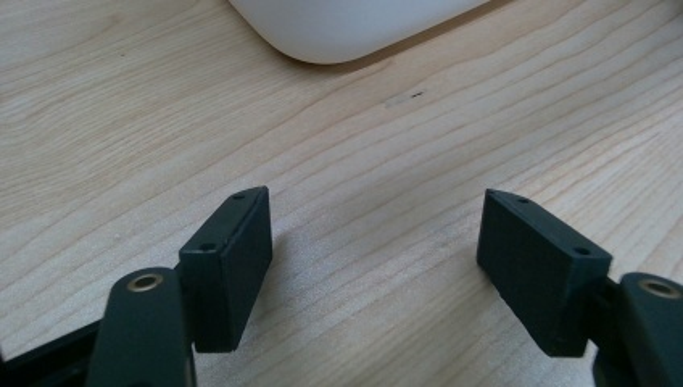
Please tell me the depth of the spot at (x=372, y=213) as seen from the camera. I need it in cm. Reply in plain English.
Around 11.4 cm.
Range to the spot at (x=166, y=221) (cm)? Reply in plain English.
That's 11.2 cm.
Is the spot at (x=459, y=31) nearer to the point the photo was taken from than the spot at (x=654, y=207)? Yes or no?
No.
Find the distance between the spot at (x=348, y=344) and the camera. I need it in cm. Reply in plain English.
Looks like 9.5 cm.
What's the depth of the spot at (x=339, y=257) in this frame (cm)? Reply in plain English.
That's 10.7 cm.
